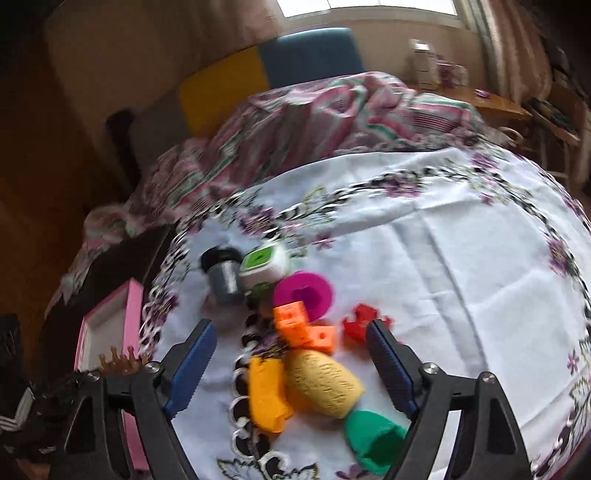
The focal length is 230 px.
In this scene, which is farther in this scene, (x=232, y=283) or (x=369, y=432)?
(x=232, y=283)

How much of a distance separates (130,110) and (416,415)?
1535mm

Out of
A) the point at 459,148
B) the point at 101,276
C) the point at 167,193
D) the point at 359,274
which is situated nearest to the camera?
the point at 359,274

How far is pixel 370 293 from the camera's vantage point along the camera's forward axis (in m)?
0.221

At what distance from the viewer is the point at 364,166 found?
1.182ft

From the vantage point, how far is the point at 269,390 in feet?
0.533

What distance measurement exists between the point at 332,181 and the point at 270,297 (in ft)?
0.733

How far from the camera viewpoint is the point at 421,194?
28.3 centimetres

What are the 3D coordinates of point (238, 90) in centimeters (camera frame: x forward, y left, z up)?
(68.2, 20.1, 64.4)

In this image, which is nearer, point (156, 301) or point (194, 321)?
point (194, 321)

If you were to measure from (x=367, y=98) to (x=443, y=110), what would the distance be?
190mm

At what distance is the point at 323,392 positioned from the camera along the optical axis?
151 millimetres

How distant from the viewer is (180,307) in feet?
0.933

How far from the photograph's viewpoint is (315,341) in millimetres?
187

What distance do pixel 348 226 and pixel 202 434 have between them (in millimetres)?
300

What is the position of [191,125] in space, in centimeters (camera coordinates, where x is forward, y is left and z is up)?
(77.0, 41.6, 55.8)

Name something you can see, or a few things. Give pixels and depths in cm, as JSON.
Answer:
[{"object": "orange block", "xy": [299, 325], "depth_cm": 16.6}, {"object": "pink box", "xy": [111, 325], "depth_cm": 30.7}]

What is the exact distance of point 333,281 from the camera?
245 millimetres
